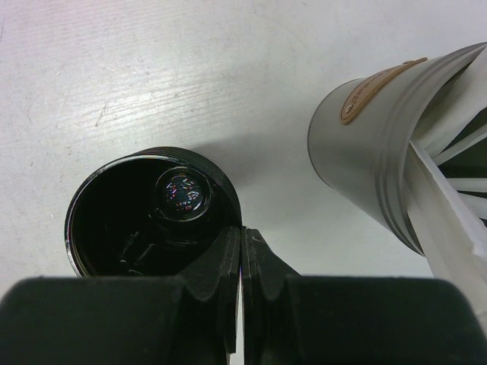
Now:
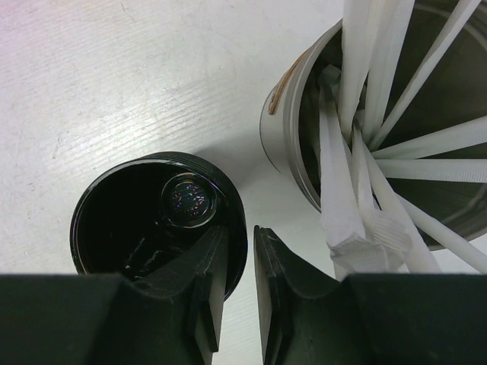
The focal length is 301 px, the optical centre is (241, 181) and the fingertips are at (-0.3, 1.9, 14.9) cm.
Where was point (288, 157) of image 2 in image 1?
[373, 174]
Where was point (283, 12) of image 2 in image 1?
[353, 18]
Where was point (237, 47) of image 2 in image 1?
[301, 45]
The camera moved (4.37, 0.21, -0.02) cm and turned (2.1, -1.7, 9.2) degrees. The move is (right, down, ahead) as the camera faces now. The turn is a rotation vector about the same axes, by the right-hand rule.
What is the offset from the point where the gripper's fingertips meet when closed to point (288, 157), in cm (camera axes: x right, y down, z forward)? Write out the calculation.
Same point in image 1: (373, 174)
Lens distortion: small
Corrected for the turn = (373, 174) rotated by (-2.1, 1.7, -9.2) degrees = (382, 163)
Disparity in x = 382 - 288 = 94 px
Pixels from centre = 382 - 241 = 141 px
Depth = (focal length × move right - pixels from centre × move ahead) / disparity = (301 × 4.37 - 141 × (-0.02)) / 94 = (1315.37 - (-2.82)) / 94 = 1318.19 / 94 = 14.0 cm
Right of the camera = (x - centre x) × depth / focal length = (288 - 241) × 14.0 / 301 = 2.2 cm
Down from the camera = (y - centre y) × depth / focal length = (157 - 181) × 14.0 / 301 = -1.1 cm
Offset = (right, down, depth) - fingertips = (2.2, -1.1, 14.0) - (-0.3, 1.9, 14.9) = (2.5, -3.0, -0.9) cm
Between the fingers? no
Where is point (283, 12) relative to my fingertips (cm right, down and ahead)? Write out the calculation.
Same point in image 1: (353, 18)
Lens distortion: small
Corrected for the turn = (353, 18) rotated by (-2.1, 1.7, -9.2) degrees = (334, 14)
Disparity in x = 334 - 283 = 51 px
Pixels from centre = 334 - 241 = 93 px
Depth = (focal length × move right - pixels from centre × move ahead) / disparity = (301 × 4.37 - 93 × (-0.02)) / 51 = (1315.37 - (-1.86)) / 51 = 1317.23 / 51 = 25.8 cm
Right of the camera ≈ 3.6 cm
Down from the camera ≈ -14.6 cm
Offset = (right, down, depth) - fingertips = (3.6, -14.6, 25.8) - (-0.3, 1.9, 14.9) = (3.9, -16.5, 10.9) cm
Between the fingers? no
